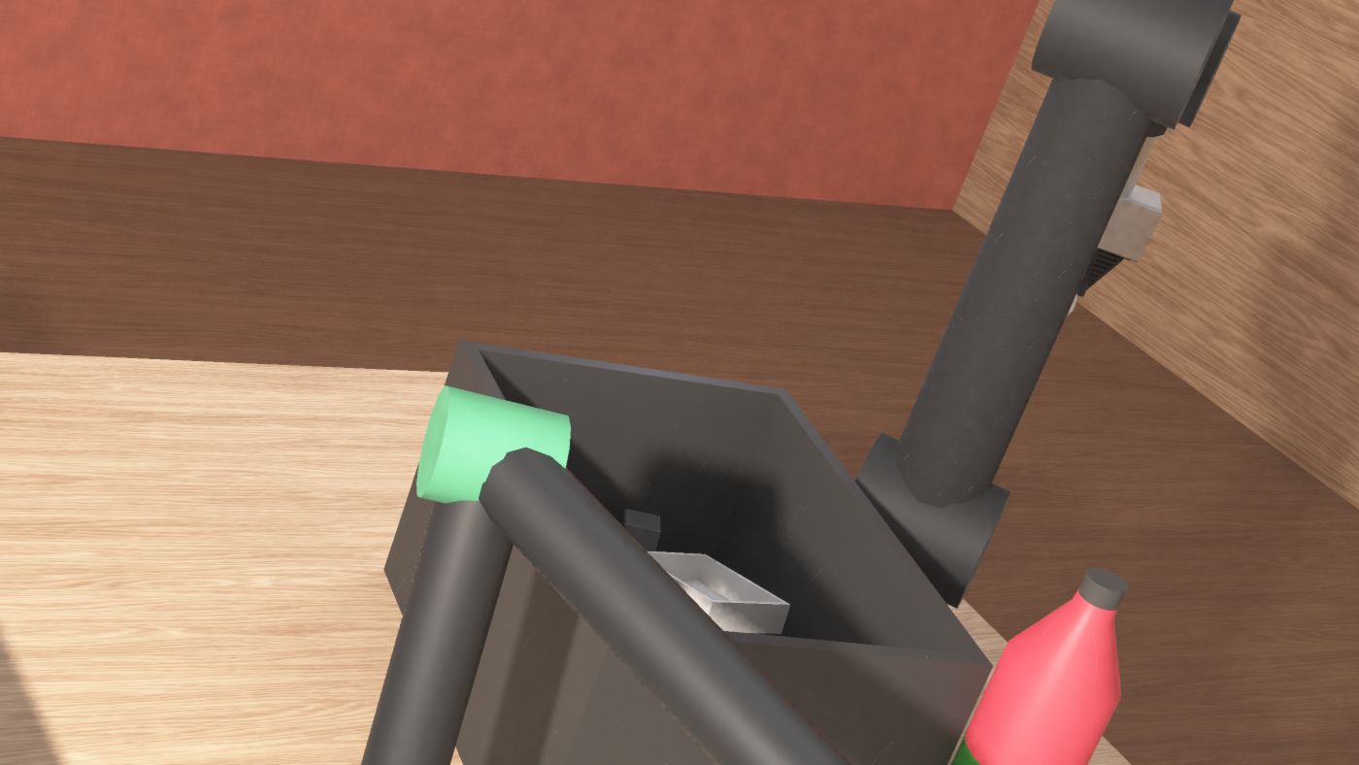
Question: Depth-wise, which is further back, the tray at 725,586 or point 409,281?
Answer: Point 409,281

Question: Can you see whether point 381,215 or point 962,615 is farther from the camera?
Answer: Point 381,215

Question: Point 409,281 and the tray at 725,586: distance? No need to be exact.
Answer: Approx. 7ft

Question: How far away from the viewer does point 861,168 sit? No need to be exact.
Answer: Approx. 17ft

Question: Camera-to-point 652,363 range? No need to be exact.
Answer: Approx. 13ft

Question: Tell me how far into the scene point 698,457 sits, measured from the camera. No need to be exact.
Answer: Approx. 6ft

